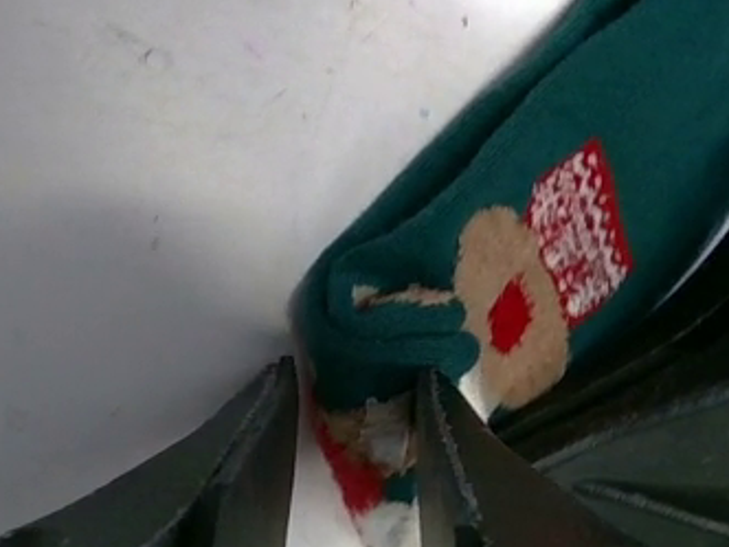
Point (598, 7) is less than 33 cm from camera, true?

Yes.

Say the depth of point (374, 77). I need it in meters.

Approx. 0.142 m.

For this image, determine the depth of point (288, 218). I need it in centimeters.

Approx. 14.1 cm.

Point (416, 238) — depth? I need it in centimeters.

Approx. 15.3 cm.

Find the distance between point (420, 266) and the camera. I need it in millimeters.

Approx. 155 mm.

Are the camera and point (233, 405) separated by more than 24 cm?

No.

